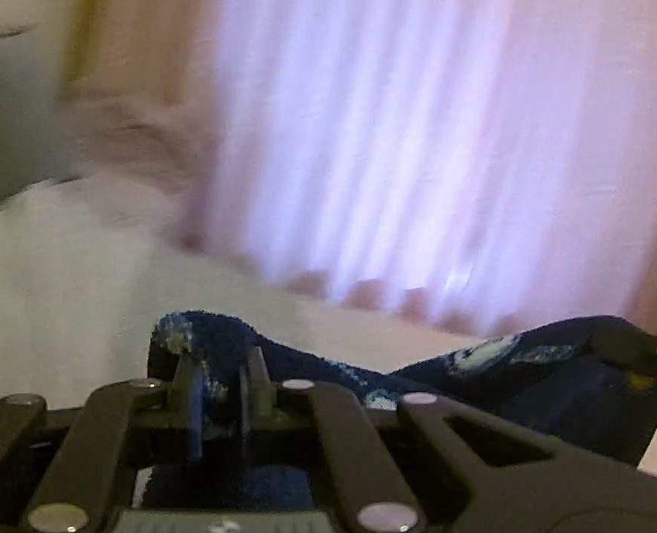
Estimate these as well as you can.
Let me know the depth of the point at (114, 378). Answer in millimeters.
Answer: Close to 768 millimeters.
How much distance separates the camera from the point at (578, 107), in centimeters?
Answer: Approximately 185.3 centimeters.
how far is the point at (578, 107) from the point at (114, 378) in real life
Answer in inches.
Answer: I'd say 70.5 inches.
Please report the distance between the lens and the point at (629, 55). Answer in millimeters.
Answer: Maybe 1777 millimeters.
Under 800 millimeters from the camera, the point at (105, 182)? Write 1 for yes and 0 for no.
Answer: 0
